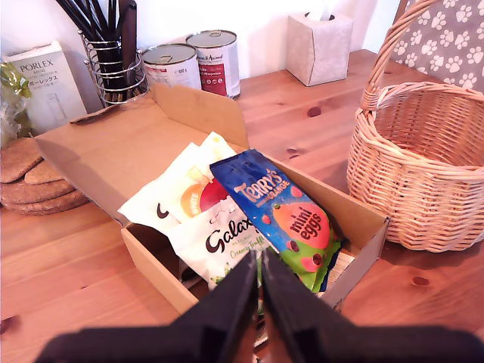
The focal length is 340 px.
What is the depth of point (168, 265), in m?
0.393
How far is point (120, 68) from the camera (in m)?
0.595
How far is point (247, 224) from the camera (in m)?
0.371
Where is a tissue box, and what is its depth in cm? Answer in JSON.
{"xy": [319, 48], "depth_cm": 70.7}
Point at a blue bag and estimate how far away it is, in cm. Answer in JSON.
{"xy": [283, 215], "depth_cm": 35.7}
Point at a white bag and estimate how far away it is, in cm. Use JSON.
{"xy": [219, 246], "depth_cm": 34.3}
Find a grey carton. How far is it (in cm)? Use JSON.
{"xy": [45, 83], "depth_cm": 57.1}
